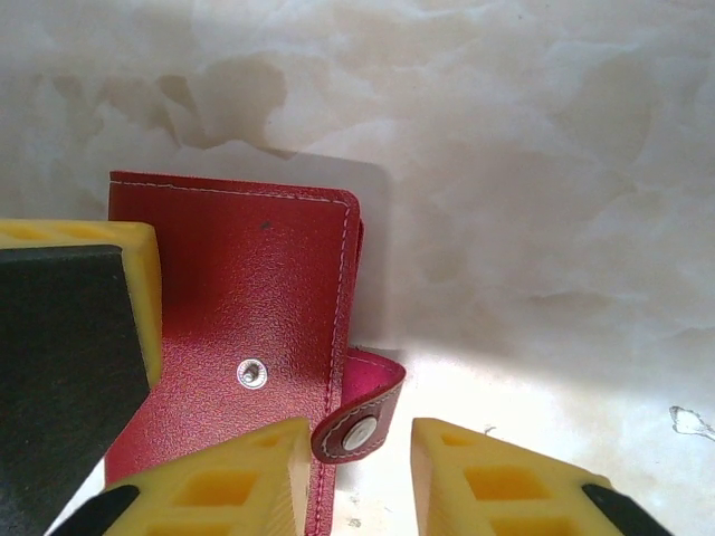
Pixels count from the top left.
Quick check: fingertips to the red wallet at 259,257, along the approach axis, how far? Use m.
Approximately 0.038 m.
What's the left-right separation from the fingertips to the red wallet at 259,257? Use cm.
For the red wallet at 259,257: 2.6 cm left.
